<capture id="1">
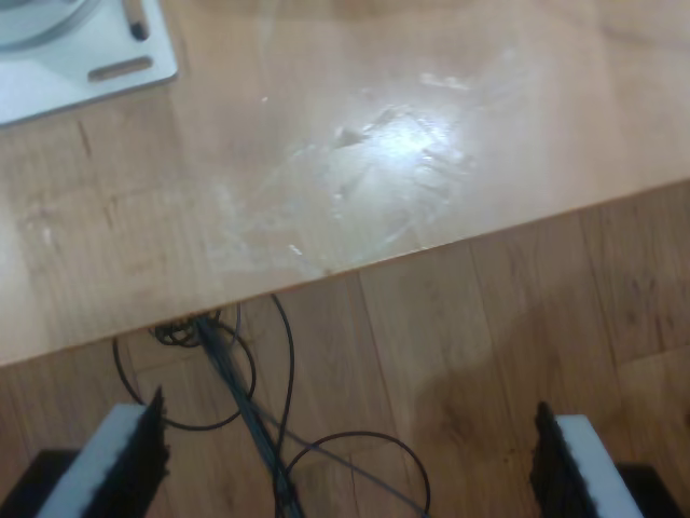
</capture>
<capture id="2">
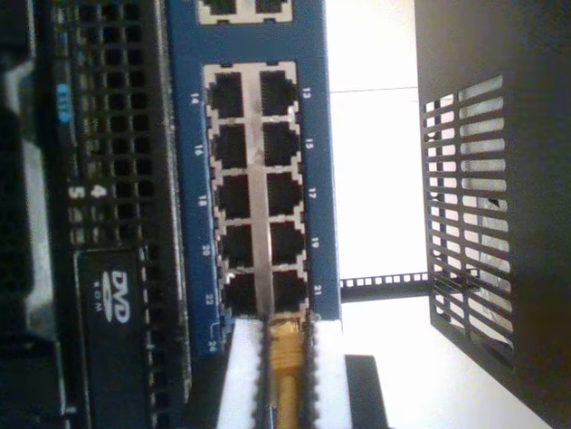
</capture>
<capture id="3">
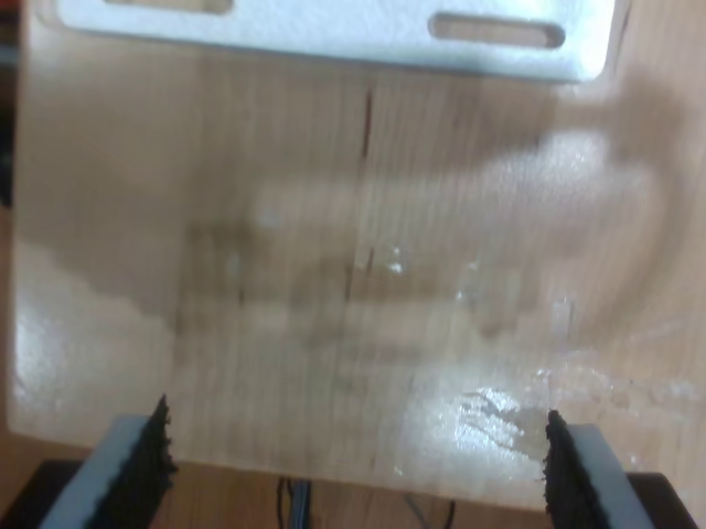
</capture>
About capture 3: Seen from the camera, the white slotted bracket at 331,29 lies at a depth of 15.3 centimetres.
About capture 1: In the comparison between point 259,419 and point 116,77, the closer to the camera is point 116,77.
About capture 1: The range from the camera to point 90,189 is 32.0 centimetres.
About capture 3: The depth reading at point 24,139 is 16.5 centimetres.
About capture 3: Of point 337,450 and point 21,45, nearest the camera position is point 21,45.
